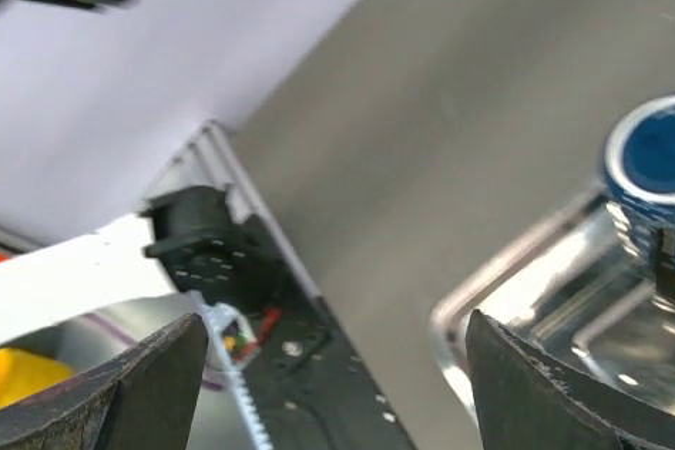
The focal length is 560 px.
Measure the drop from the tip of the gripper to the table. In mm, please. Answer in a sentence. To bring its tips level with the table, the hand must descend 284 millimeters.
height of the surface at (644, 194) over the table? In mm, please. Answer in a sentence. The surface at (644, 194) is 86 millimeters above the table.
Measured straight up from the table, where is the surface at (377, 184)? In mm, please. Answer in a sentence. Relative to the table, the height of the surface at (377, 184) is 0 millimeters.
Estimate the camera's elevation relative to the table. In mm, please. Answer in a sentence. The lens's height over the table is 399 millimeters.
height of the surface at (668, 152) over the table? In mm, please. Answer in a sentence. The surface at (668, 152) is 82 millimeters above the table.
